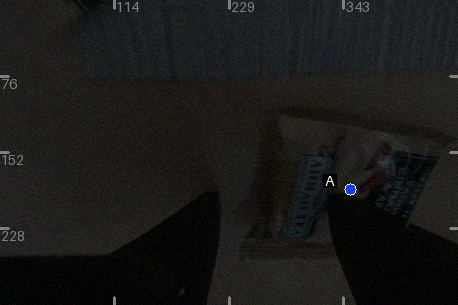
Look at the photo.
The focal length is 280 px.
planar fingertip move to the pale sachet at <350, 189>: 25 mm right, then 10 mm up.
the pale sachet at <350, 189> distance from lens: 95 mm.
